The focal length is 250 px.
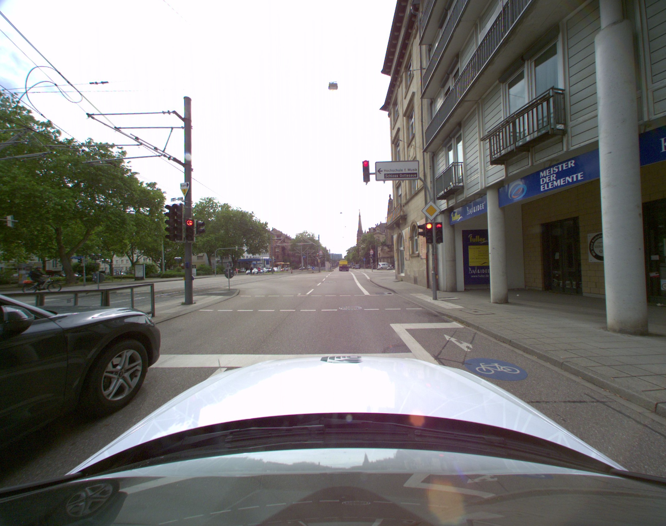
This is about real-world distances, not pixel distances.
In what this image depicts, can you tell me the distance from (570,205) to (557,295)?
350 centimetres

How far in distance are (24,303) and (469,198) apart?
1233 centimetres

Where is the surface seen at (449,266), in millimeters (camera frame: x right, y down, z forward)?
(5398, 227, 12062)

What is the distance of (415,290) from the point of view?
13.1 metres

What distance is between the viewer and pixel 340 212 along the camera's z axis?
37202 millimetres

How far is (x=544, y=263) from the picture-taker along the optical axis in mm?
11087

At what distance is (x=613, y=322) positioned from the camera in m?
4.73

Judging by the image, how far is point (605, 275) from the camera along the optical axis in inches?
191

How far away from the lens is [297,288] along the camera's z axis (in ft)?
54.9

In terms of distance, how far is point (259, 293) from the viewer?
13.2 meters

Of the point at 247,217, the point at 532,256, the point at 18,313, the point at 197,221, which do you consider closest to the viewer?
the point at 18,313

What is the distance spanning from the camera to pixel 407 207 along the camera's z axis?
17272 millimetres

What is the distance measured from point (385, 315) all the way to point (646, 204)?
8.60 m

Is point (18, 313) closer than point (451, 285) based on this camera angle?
Yes

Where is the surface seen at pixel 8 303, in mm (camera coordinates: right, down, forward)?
(-2444, 311, 1852)

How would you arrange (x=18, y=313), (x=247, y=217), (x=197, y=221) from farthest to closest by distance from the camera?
(x=247, y=217), (x=197, y=221), (x=18, y=313)

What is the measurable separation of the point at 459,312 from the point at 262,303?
6.93 metres

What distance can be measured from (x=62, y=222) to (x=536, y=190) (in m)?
37.7

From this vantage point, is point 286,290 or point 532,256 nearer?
point 532,256

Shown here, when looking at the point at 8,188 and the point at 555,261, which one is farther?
the point at 8,188

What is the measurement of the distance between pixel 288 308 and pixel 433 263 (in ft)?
26.3

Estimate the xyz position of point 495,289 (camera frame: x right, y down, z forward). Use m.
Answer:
(5.33, 0.93, 8.42)

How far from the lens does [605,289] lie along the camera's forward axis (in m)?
4.86
